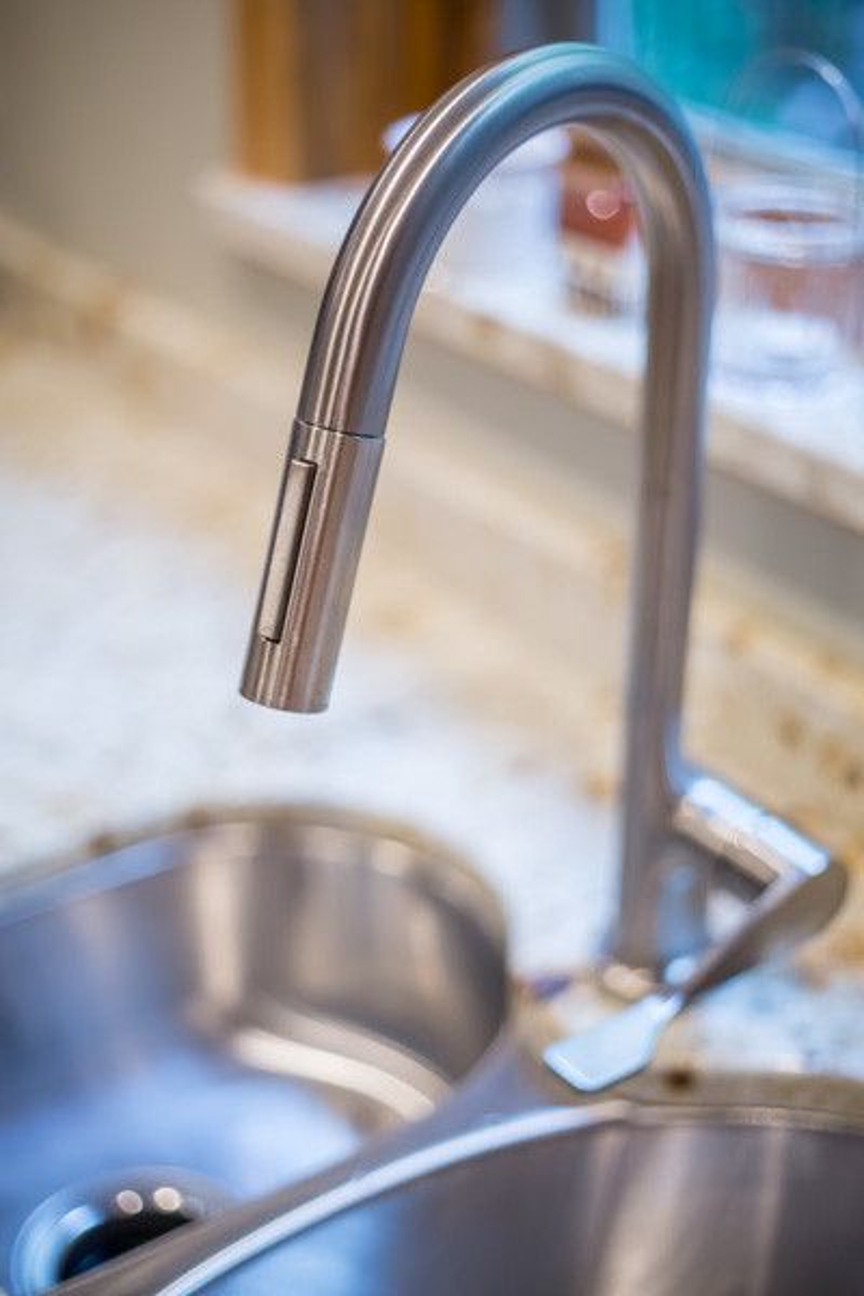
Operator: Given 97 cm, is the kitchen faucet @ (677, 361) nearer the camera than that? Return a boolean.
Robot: False
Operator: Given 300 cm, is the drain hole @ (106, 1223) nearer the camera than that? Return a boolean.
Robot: True
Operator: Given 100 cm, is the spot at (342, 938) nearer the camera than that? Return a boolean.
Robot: False
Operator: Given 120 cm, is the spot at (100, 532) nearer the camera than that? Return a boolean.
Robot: False
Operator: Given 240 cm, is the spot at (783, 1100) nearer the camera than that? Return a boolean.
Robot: True
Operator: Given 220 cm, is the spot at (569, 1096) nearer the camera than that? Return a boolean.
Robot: True
